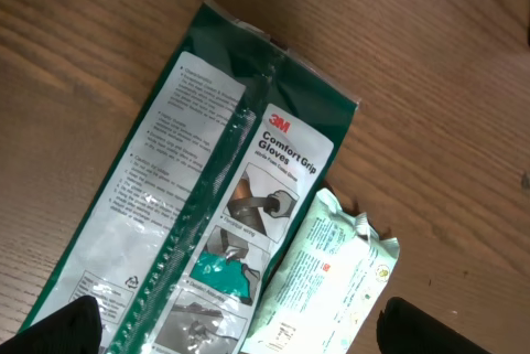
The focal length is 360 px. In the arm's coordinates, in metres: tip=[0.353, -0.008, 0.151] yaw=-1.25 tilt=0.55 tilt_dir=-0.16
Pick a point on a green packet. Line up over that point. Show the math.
Green packet: pixel (174, 250)
Spot straight below the gripper: (175, 245)
Error right in the picture ≈ 0.000 m
Error up in the picture ≈ -0.003 m
Picture right, in the arm's axes = (cos(yaw), sin(yaw)) = (cos(-1.25), sin(-1.25)) = (0.315, -0.949)
Picture up, in the arm's axes = (-sin(yaw), cos(yaw)) = (0.949, 0.315)
Move = error right × picture right + error up × picture up = 0.000 × (0.315, -0.949) + (-0.003) × (0.949, 0.315) = (-0.003, -0.001) m
Target = tip + move = (0.353, -0.008) + (-0.003, -0.001) = (0.350, -0.009) m
Distance to move = √((-0.003)² + (-0.001)²) = 0.003 m
Lined up already (within 0.02 m)? 0.003 < 0.02, so yes
